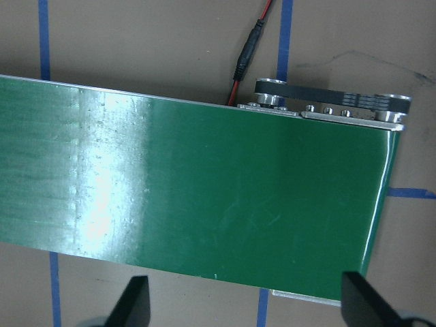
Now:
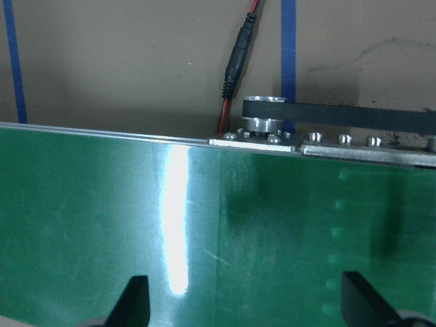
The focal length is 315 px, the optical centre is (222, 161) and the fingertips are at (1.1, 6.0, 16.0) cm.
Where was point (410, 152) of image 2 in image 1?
[366, 119]
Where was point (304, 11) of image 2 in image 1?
[296, 24]
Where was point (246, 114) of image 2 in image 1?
[258, 90]
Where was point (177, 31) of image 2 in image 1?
[200, 25]
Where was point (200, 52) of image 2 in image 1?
[218, 43]
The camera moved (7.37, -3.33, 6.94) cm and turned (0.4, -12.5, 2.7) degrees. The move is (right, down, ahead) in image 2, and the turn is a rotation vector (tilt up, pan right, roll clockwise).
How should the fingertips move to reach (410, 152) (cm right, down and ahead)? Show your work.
Same point in image 1: (366, 119)
Lens distortion: small
Corrected for the turn = (366, 119) rotated by (-0.4, 12.5, -2.7) degrees = (457, 106)
Disparity in x = 457 − 410 = 47 px
Pixels from centre = 457 − 222 = 235 px
Depth = (focal length × move right − pixels from centre × move ahead) ÷ disparity = (315 × 7.37 − 235 × 6.94) ÷ 47 = (2321.55 − 1630.9) ÷ 47 = 690.65 ÷ 47 = 14.7 cm
Right of the camera = (x − centre x) × depth ÷ focal length = (410 − 222) × 14.7 ÷ 315 = 8.8 cm
Down from the camera = (y − centre y) × depth ÷ focal length = (152 − 161) × 14.7 ÷ 315 = -0.4 cm
Offset = (right, down, depth) − fingertips = (8.8, -0.4, 14.7) − (1.1, 6.0, 16.0) = (7.7, -6.4, -1.3) cm
Between the fingers? no
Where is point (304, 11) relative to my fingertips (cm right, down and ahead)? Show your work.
Same point in image 1: (296, 24)
Lens distortion: small
Corrected for the turn = (296, 24) rotated by (-0.4, 12.5, -2.7) degrees = (366, 11)
Disparity in x = 366 − 304 = 62 px
Pixels from centre = 366 − 222 = 144 px
Depth = (focal length × move right − pixels from centre × move ahead) ÷ disparity = (315 × 7.37 − 144 × 6.94) ÷ 62 = (2321.55 − 999.36) ÷ 62 = 1322.19 ÷ 62 = 21.3 cm
Right of the camera = (x − centre x) × depth ÷ focal length = (304 − 222) × 21.3 ÷ 315 = 5.5 cm
Down from the camera = (y − centre y) × depth ÷ focal length = (11 − 161) × 21.3 ÷ 315 = -10.1 cm
Offset = (right, down, depth) − fingertips = (5.5, -10.1, 21.3) − (1.1, 6.0, 16.0) = (4.4, -16.1, 5.3) cm
Between the fingers? no
